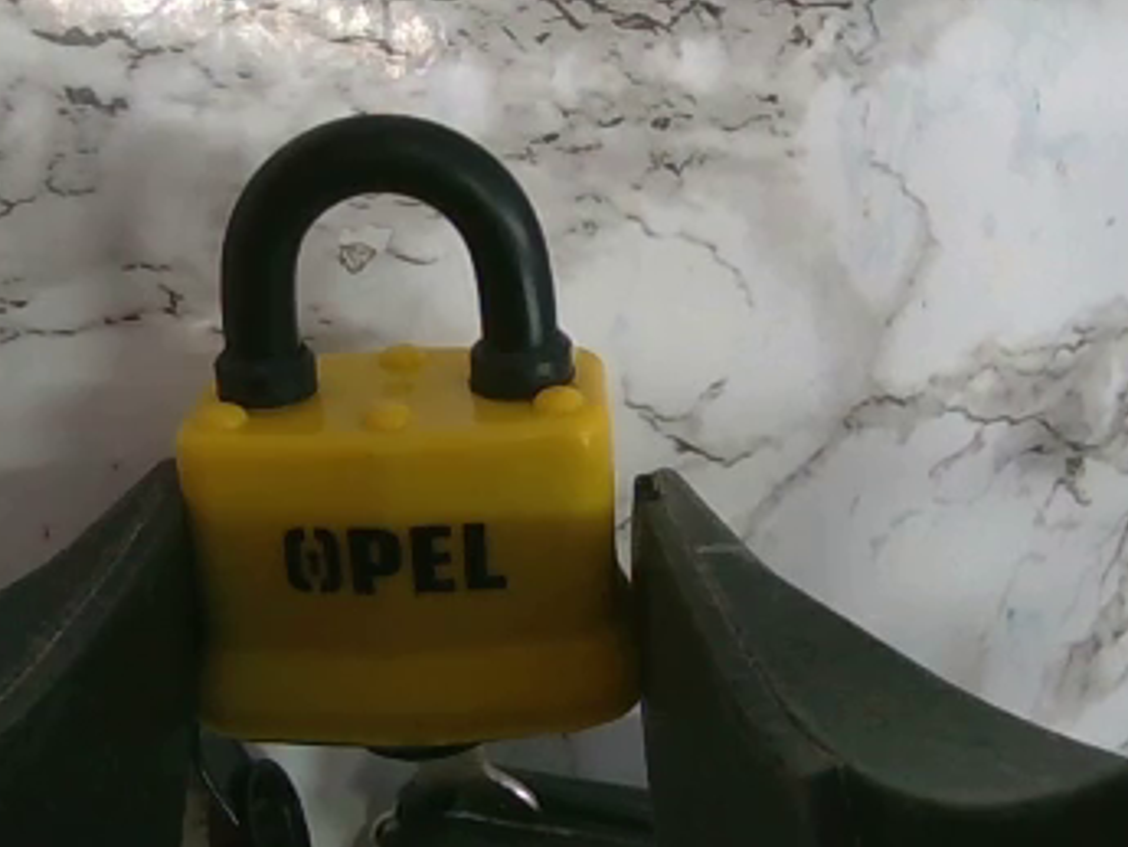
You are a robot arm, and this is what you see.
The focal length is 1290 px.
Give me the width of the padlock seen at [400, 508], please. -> 42 mm
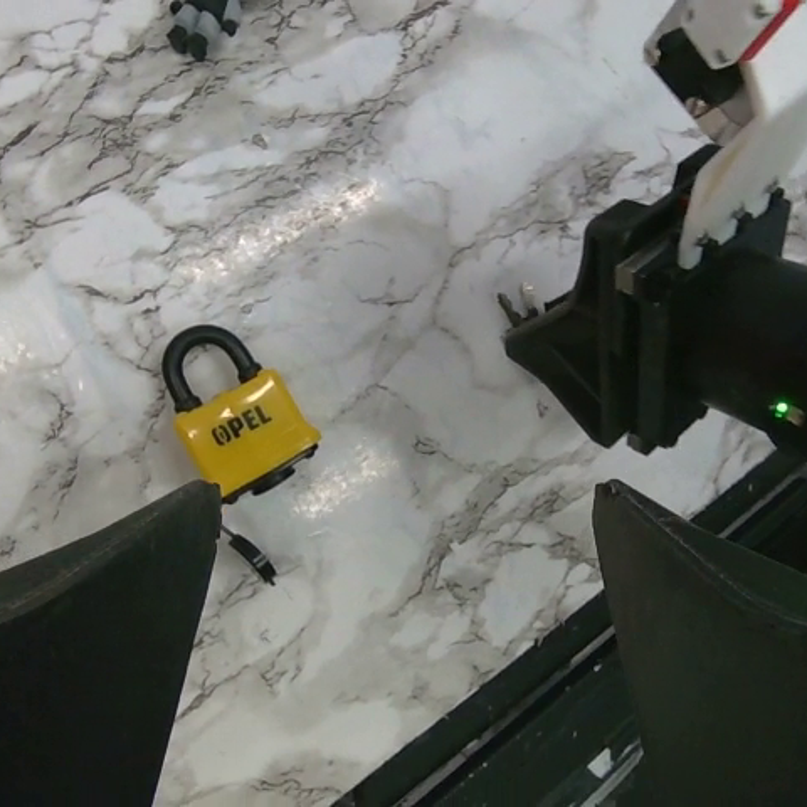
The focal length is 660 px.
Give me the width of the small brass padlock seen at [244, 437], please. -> 43 mm
